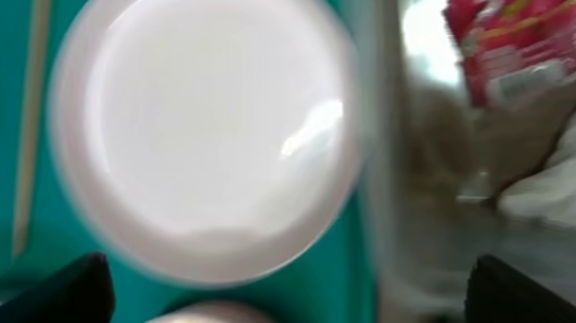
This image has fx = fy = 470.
What about the plate near 206,145, within 400 mm of the jaw tips? True or false? True
